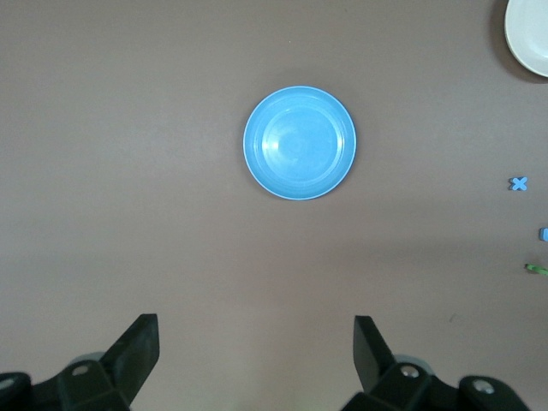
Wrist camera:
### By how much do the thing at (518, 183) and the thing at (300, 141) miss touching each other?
291 mm

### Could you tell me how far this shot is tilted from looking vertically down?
7 deg

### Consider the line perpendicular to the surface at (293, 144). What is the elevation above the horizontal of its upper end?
88 deg

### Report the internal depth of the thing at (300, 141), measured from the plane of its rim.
18 mm

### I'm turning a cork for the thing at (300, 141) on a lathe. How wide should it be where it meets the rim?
187 mm

